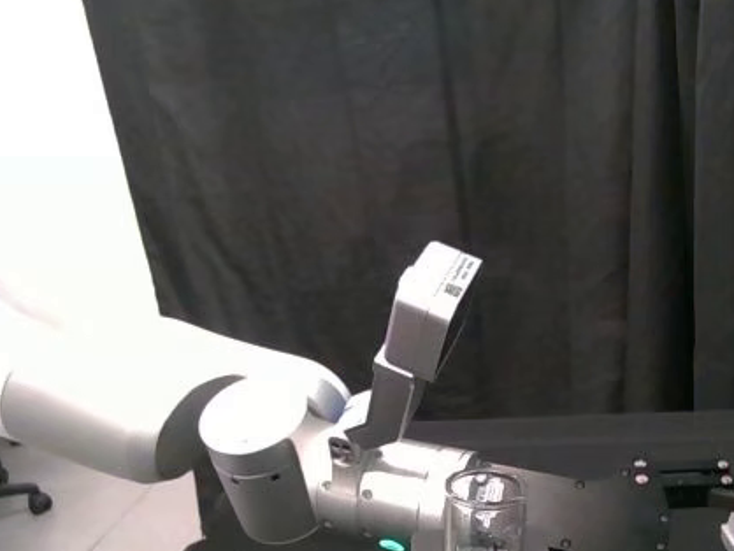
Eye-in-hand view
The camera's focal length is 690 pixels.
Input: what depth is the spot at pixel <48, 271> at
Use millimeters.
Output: Around 2197 millimeters.
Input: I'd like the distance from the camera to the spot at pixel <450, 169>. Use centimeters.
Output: Around 117.6 centimeters.
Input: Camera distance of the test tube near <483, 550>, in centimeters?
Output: Around 14.0 centimeters.
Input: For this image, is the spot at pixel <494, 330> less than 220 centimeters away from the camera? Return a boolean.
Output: True
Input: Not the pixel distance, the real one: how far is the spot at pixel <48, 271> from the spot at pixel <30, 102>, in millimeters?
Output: Around 493 millimeters.
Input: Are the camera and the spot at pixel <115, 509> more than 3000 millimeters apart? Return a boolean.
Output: False
